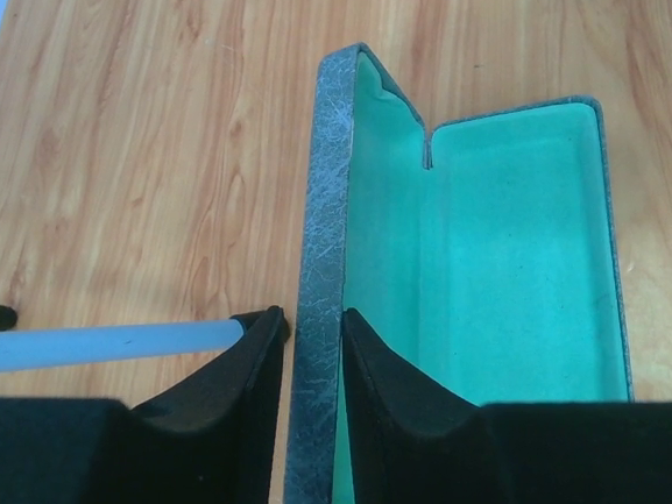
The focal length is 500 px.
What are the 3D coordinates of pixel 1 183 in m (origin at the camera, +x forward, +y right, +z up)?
(0.407, -0.281, 0.058)

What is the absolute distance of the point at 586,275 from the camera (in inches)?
7.40

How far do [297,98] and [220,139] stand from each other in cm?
5.5

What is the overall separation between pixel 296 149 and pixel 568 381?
0.173 m

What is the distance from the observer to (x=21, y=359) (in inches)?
6.28

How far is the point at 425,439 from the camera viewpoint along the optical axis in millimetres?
42

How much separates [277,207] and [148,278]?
95 millimetres

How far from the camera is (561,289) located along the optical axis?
19.0 cm

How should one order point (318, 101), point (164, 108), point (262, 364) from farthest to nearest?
point (164, 108)
point (318, 101)
point (262, 364)

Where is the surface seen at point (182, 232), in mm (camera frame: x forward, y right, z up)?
(295, -92, 12)

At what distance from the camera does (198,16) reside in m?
0.350

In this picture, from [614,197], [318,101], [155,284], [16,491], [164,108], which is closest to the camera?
[16,491]

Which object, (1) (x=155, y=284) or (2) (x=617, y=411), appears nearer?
(2) (x=617, y=411)

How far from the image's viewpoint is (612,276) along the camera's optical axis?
0.184 meters

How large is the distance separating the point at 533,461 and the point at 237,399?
56mm

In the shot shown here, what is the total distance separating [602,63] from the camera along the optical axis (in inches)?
8.41

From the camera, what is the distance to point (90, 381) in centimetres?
29.4

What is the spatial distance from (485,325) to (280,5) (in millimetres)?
237

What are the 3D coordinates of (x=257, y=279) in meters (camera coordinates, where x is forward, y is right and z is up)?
(0.260, -0.041, -0.015)

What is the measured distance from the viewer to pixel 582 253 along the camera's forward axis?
0.626ft

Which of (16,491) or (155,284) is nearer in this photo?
(16,491)

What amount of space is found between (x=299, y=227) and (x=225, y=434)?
0.203 meters

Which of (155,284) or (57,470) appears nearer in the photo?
(57,470)
